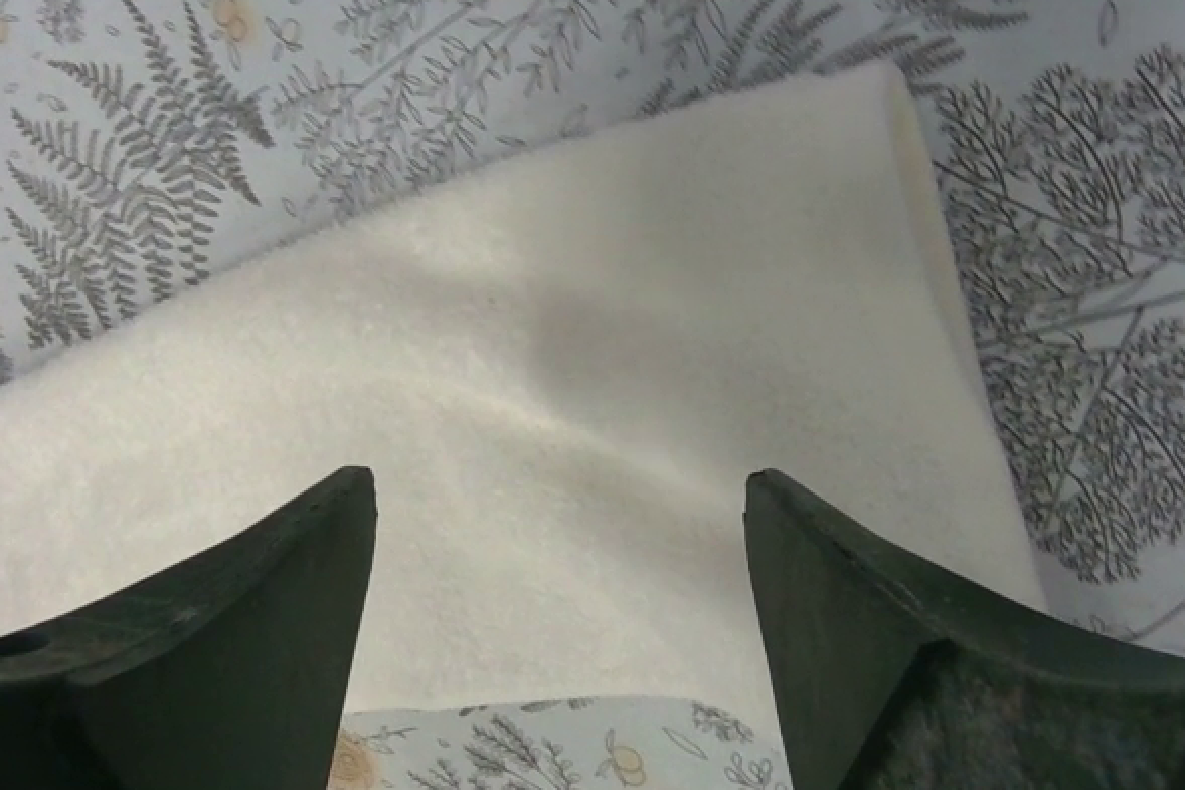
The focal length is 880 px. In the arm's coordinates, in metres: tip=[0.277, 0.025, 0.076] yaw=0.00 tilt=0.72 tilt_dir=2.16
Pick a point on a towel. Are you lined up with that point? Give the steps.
Towel: at (646, 316)
Going straight down, the gripper lands at: (696, 368)
Error right in the picture: about -0.013 m
Error up in the picture: about 0.012 m
Picture right, in the arm's axes = (cos(yaw), sin(yaw)) = (cos(0.00), sin(0.00)) = (1.000, 0.000)
Picture up, in the arm's axes = (-sin(yaw), cos(yaw)) = (0.000, 1.000)
Move = error right * picture right + error up * picture up = -0.013 * (1.000, 0.000) + 0.012 * (0.000, 1.000) = (-0.013, 0.012) m
Target = tip + move = (0.277, 0.025) + (-0.013, 0.012) = (0.264, 0.037) m
Length of the move = sqrt((-0.013)^2 + 0.012^2) = 0.018 m
Lined up (within 0.02 m)? 0.018 < 0.02, so yes
